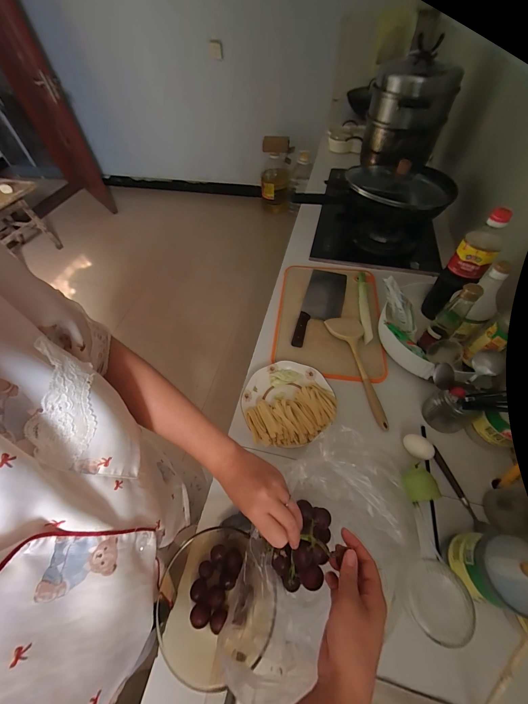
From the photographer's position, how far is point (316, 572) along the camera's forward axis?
13.44 inches

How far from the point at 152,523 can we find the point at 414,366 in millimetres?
604

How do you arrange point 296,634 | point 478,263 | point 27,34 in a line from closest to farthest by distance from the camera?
point 296,634
point 478,263
point 27,34

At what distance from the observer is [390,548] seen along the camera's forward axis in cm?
36.8

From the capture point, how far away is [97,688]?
164 mm

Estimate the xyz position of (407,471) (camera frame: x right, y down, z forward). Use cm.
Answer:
(26.2, 21.9, 47.9)

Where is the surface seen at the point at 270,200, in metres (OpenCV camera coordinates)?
(0.053, -1.292, 2.229)

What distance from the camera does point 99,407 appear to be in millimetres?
218

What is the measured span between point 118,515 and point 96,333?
187mm

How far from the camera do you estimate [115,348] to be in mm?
322

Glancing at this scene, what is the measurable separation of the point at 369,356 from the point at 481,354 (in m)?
0.219

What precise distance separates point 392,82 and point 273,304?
3.195 feet

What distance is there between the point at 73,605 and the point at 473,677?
1.779 feet

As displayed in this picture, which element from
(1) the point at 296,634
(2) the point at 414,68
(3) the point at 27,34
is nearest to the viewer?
(1) the point at 296,634

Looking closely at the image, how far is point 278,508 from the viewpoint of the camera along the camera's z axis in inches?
12.36

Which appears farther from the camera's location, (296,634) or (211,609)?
(211,609)

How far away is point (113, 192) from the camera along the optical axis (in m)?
2.256

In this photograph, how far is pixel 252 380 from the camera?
61.8cm

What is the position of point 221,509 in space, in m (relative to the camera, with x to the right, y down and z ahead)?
(-0.079, 0.295, 0.488)

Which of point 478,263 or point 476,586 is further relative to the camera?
point 478,263

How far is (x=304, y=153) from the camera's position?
7.055ft

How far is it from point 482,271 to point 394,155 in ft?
2.658

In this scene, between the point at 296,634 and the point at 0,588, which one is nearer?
the point at 0,588
